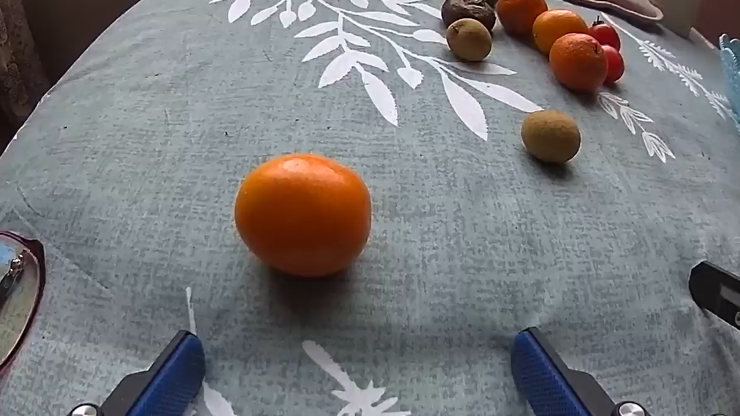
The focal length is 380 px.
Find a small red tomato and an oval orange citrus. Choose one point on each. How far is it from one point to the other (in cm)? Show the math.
Small red tomato: pixel (614, 61), depth ~ 19.5 cm
Oval orange citrus: pixel (301, 208), depth ~ 10.0 cm
Offset across the image ~ 21.9 cm
Depth offset = 19.5 - 10.0 = 9.5 cm
Distance = sqrt(offset across the image**2 + depth offset**2) = sqrt(21.9**2 + 9.5**2) = 23.9 cm
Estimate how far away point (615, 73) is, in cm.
19.8
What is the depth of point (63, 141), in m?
0.16
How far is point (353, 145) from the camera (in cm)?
16.0
